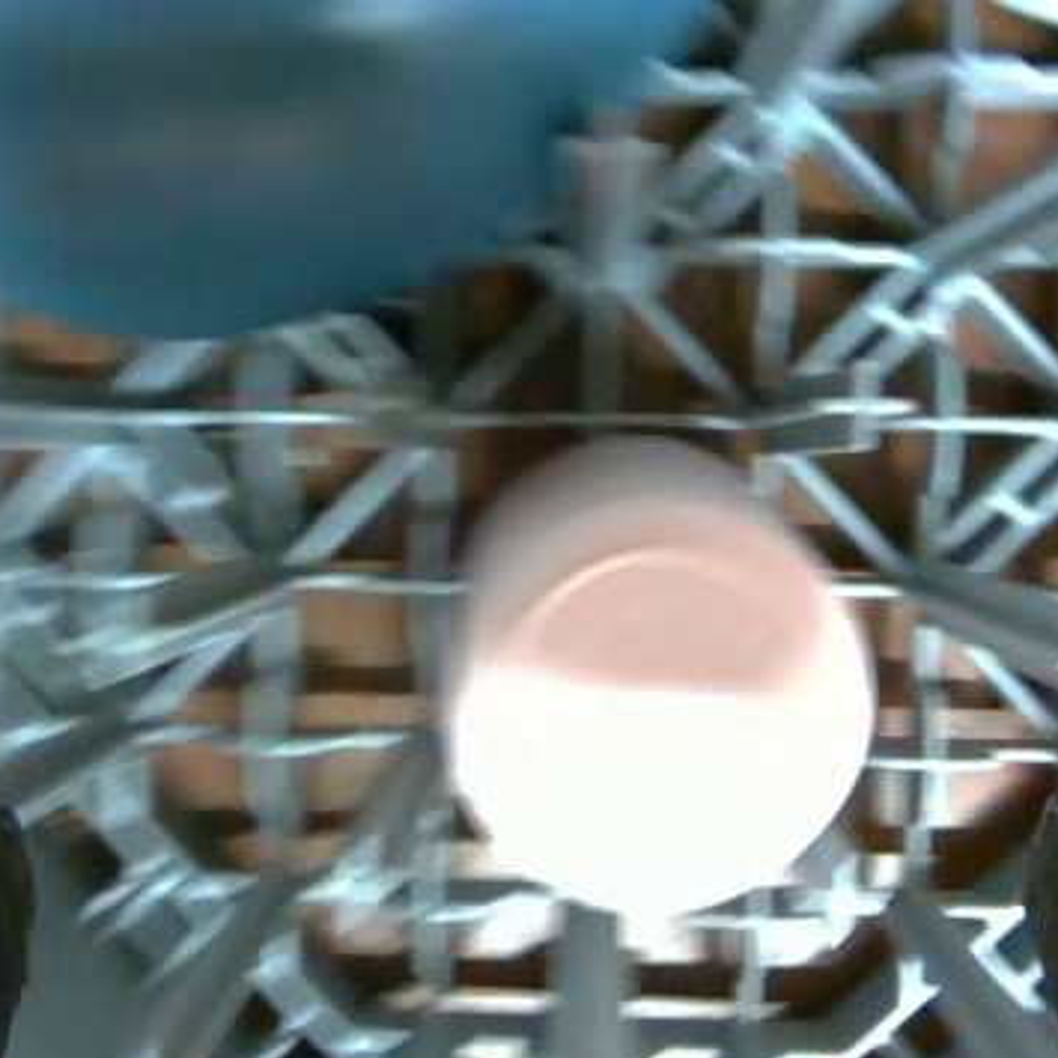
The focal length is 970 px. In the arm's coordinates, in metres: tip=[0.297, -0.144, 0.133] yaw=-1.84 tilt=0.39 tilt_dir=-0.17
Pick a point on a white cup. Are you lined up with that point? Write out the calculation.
White cup: at (663, 675)
Where the gripper would land: (549, 762)
Error right in the picture ≈ 0.016 m
Error up in the picture ≈ 0.013 m
Picture right, in the arm's axes = (cos(yaw), sin(yaw)) = (cos(-1.84), sin(-1.84)) = (-0.266, -0.964)
Picture up, in the arm's axes = (-sin(yaw), cos(yaw)) = (0.964, -0.266)
Move = error right × picture right + error up × picture up = 0.016 × (-0.266, -0.964) + 0.013 × (0.964, -0.266) = (0.008, -0.019) m
Goal = tip + move = (0.297, -0.144) + (0.008, -0.019) = (0.305, -0.163) m
Length of the move = √(0.008² + (-0.019)²) = 0.021 m
Lined up (within 0.02 m)? 0.021 ≥ 0.02, so no
